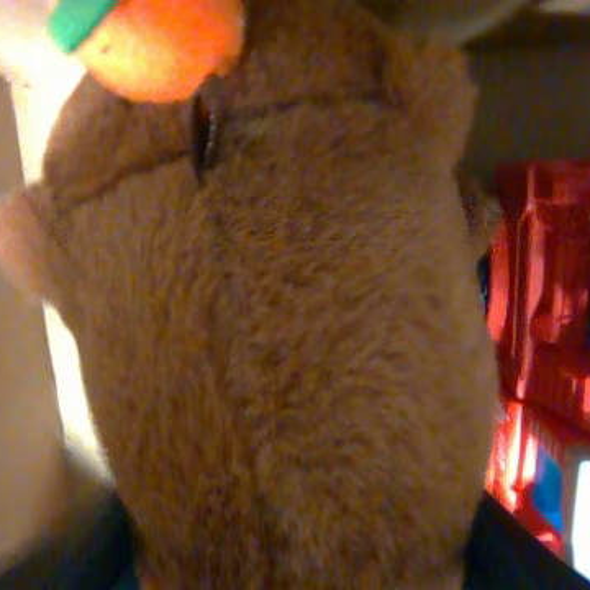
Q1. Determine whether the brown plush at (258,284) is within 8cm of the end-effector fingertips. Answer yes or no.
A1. Yes

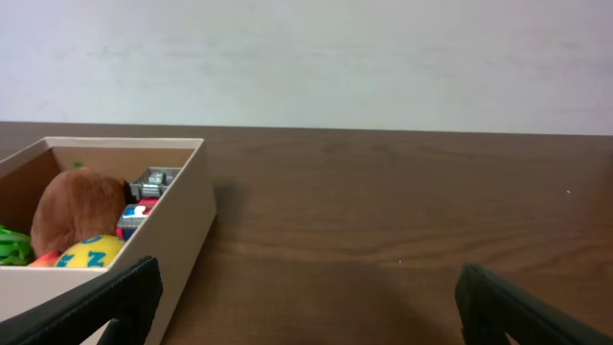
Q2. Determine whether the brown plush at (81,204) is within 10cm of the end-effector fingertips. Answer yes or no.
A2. No

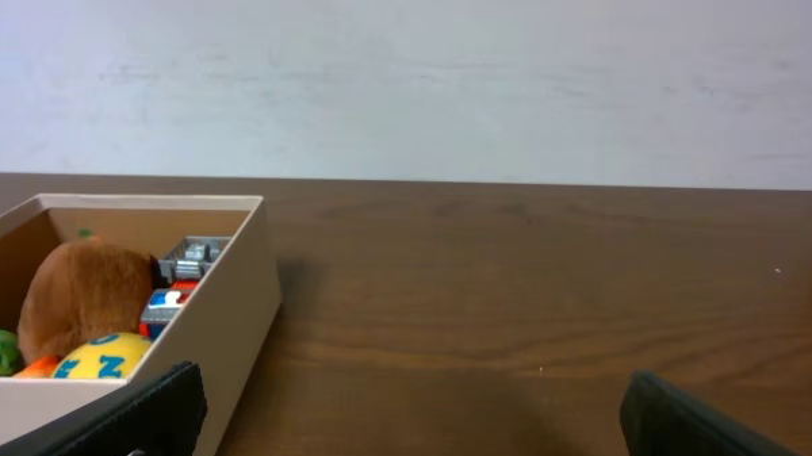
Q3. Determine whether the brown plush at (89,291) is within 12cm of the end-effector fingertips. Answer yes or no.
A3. No

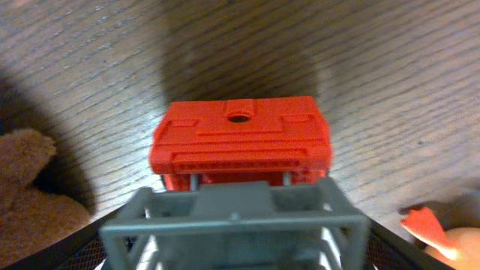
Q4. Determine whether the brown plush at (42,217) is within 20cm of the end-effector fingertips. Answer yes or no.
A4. Yes

